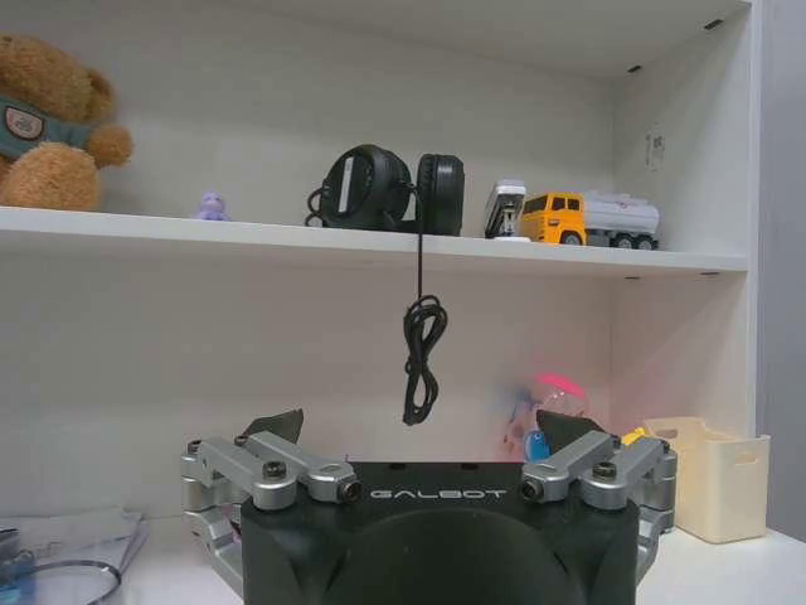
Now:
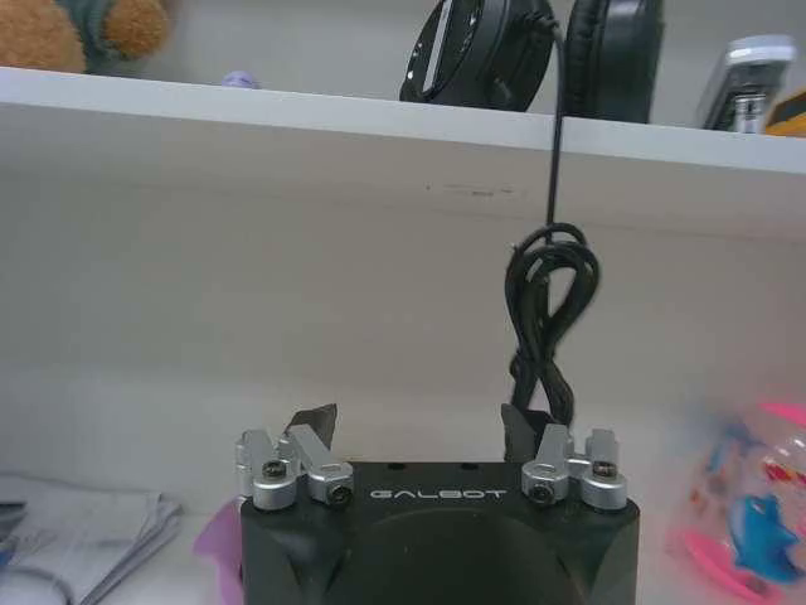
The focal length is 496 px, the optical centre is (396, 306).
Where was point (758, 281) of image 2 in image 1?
[529, 301]
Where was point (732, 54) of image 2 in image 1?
[499, 188]
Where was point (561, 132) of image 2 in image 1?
[422, 243]
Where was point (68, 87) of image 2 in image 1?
[135, 224]
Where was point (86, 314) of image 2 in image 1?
[43, 366]
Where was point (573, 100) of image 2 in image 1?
[423, 218]
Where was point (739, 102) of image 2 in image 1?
[505, 212]
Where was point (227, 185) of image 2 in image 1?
[177, 258]
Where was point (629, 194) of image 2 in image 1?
[454, 263]
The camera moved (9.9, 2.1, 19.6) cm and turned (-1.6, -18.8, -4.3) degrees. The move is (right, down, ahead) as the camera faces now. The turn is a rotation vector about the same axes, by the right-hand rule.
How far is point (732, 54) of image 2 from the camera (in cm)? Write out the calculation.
Same point in image 1: (499, 188)
Lens distortion: small
With the camera's turn undone = (499, 188) rotated by (1.6, 18.8, 4.3) degrees = (701, 171)
Parallax in y = 171 - 54 = 117 px
Pixels from centre = 171 - 306 = -135 px
Depth = (focal length · move down - pixels from centre · move ahead) / parallax = (496 · 2.1 - (-135) · 19.6) / 117 = (1041.6 - (-2646)) / 117 = 3687.6 / 117 = 31.5 cm
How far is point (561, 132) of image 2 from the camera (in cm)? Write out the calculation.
Same point in image 1: (422, 243)
Lens distortion: small
With the camera's turn undone = (422, 243) rotated by (1.6, 18.8, 4.3) degrees = (601, 232)
Parallax in y = 232 - 132 = 100 px
Pixels from centre = 232 - 306 = -74 px
Depth = (focal length · move down - pixels from centre · move ahead) / parallax = (496 · 2.1 - (-74) · 19.6) / 100 = (1041.6 - (-1450.4)) / 100 = 2492 / 100 = 24.9 cm
